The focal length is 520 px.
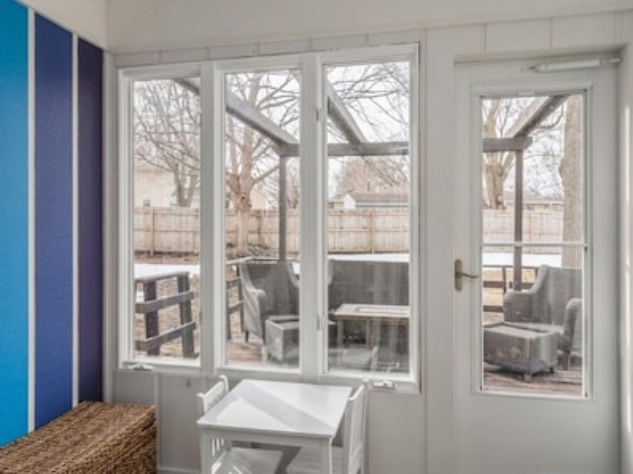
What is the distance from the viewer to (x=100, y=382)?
295 centimetres

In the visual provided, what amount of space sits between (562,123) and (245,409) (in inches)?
81.7

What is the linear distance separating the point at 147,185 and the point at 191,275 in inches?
23.5

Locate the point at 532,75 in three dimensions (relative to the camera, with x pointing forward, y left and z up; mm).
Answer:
(2654, -1071, 796)

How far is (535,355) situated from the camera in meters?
2.64

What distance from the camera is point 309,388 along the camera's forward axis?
2.51 meters

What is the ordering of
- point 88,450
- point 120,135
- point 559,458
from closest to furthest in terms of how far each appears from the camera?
point 88,450
point 559,458
point 120,135

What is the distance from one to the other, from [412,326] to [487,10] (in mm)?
1571

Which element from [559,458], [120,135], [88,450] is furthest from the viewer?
[120,135]

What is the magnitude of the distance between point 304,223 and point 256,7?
116 cm

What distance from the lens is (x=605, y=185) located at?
8.45 feet

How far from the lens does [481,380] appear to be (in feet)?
8.78

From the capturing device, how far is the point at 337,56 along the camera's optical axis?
109 inches

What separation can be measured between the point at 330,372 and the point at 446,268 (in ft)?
2.71

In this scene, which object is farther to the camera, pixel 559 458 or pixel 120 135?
pixel 120 135

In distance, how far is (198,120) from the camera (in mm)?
2979

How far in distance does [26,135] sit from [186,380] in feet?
4.89

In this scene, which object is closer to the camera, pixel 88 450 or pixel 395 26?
pixel 88 450

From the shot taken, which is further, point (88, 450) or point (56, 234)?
point (56, 234)

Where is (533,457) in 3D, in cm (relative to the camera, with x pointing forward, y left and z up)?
(258, -110, -112)

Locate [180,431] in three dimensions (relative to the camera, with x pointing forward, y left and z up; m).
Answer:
(2.86, 0.77, -1.11)

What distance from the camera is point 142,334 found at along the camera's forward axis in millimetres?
3018

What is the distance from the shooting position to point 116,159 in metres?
3.01
